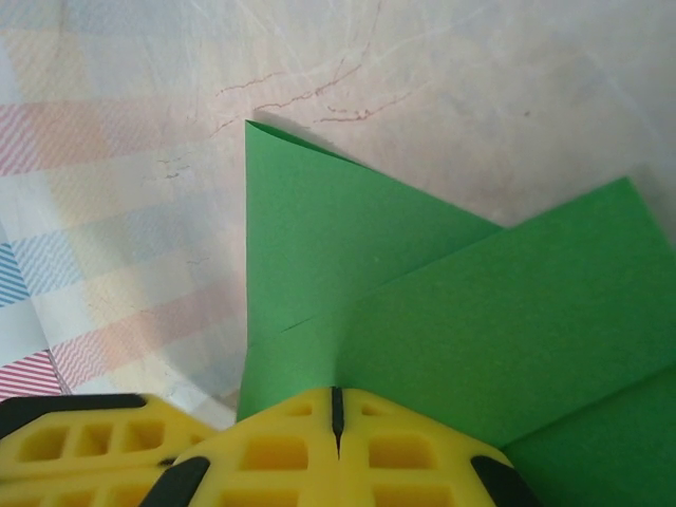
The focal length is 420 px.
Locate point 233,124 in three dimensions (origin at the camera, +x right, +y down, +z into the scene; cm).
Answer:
(-2.2, -2.9, 9.1)

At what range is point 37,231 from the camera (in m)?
0.330

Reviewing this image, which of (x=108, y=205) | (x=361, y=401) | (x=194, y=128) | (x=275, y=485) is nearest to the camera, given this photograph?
(x=275, y=485)

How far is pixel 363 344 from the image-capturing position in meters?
0.080

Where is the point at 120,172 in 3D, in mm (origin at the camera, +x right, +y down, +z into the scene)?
(-78, -30, 151)

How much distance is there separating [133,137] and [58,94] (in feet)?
0.244

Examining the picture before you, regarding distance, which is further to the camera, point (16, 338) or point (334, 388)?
point (16, 338)

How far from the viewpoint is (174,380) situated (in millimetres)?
187

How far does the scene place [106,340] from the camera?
272 millimetres

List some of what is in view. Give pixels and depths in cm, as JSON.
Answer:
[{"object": "paper", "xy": [474, 317], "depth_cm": 6.1}]

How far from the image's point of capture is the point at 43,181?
0.252 meters

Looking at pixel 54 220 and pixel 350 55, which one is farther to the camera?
pixel 54 220

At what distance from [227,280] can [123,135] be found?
0.066 metres

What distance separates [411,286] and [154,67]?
91 mm

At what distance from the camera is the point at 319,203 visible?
0.077m

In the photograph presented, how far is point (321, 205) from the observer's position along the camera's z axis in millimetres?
76

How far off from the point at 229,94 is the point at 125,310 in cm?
16.1

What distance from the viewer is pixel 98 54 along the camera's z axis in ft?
0.433
